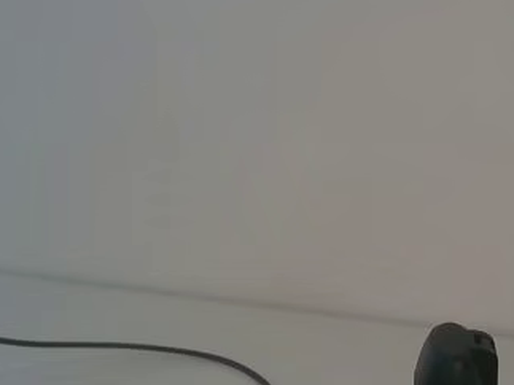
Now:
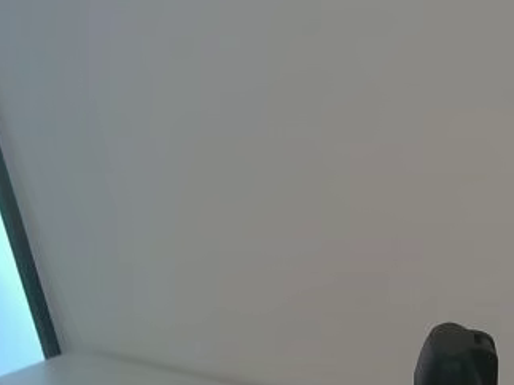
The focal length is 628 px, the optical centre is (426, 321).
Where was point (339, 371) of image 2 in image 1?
[162, 255]
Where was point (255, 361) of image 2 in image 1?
[68, 249]
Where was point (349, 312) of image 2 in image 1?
[170, 193]
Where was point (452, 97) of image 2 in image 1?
out of view
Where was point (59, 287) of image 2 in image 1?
out of view
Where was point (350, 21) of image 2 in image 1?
out of view
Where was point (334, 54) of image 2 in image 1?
out of view
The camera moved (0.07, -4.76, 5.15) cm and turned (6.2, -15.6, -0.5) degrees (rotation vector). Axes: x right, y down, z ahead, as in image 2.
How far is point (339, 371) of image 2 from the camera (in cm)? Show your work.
Match in image 1: (162, 255)
Lens distortion: small
Corrected for the turn = (162, 255) rotated by (-6.2, 15.6, 0.5) degrees = (348, 324)
Disparity in y = 324 - 371 = -47 px
Pixels from centre = 324 - 321 = 3 px
Depth = (focal length · move down - pixels from centre · move ahead) / disparity = (628 · (-4.76) - 3 · 5.15) / (-47) = (-2989.28 - 15.45) / (-47) = -3004.73 / (-47) = 63.9 cm
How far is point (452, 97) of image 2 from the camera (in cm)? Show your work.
Match in image 1: out of view, so can't triangulate
Depth by eye ≈ 47.6 cm
